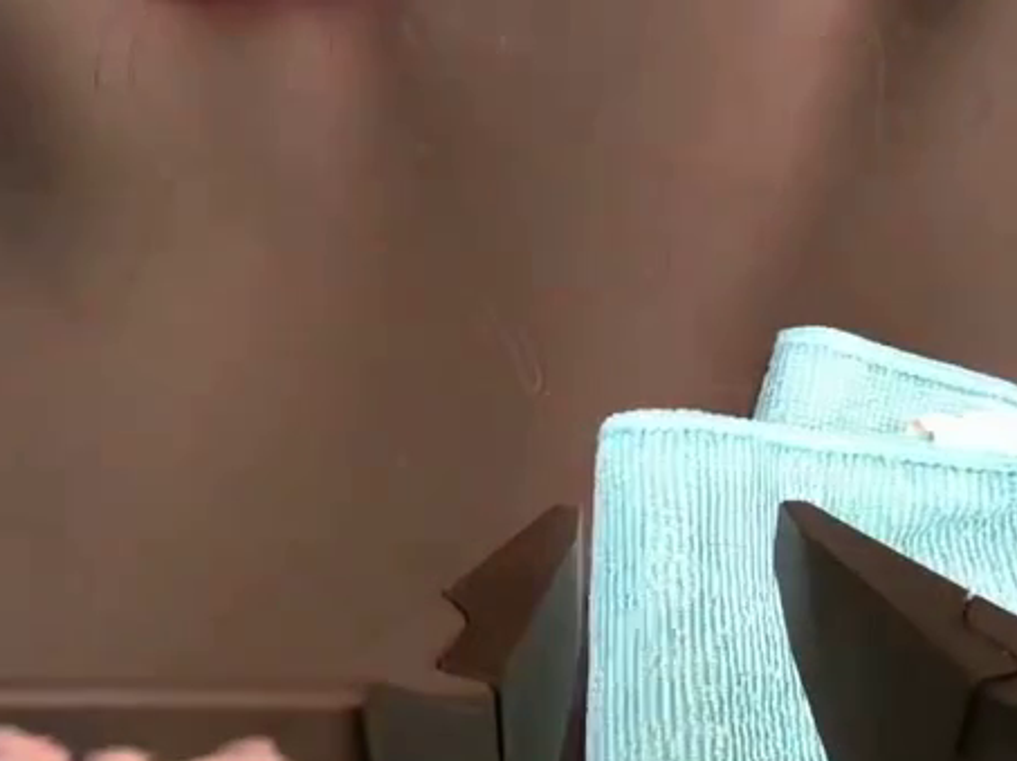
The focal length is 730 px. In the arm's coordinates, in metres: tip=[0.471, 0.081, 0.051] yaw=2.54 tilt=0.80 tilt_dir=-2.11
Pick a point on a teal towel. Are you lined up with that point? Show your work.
Teal towel: pixel (1009, 584)
Spot straight below the gripper: (672, 589)
Gap right in the picture ~ 0.068 m
Gap up in the picture ~ 0.002 m
Picture right, in the arm's axes = (cos(yaw), sin(yaw)) = (cos(2.54), sin(2.54)) = (-0.824, 0.566)
Picture up, in the arm's axes = (-sin(yaw), cos(yaw)) = (-0.566, -0.824)
Move = gap right * picture right + gap up * picture up = 0.068 * (-0.824, 0.566) + 0.002 * (-0.566, -0.824) = (-0.057, 0.037) m
Target = tip + move = (0.471, 0.081) + (-0.057, 0.037) = (0.414, 0.118) m
Length of the move = sqrt((-0.057)**2 + 0.037**2) = 0.068 m
Lined up (within 0.02 m)? 0.068 >= 0.02, so no
